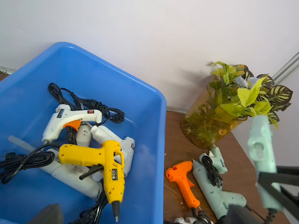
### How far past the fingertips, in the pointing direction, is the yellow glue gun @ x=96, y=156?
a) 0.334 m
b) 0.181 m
b) 0.181 m

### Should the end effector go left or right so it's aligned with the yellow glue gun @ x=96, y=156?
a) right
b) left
b) left

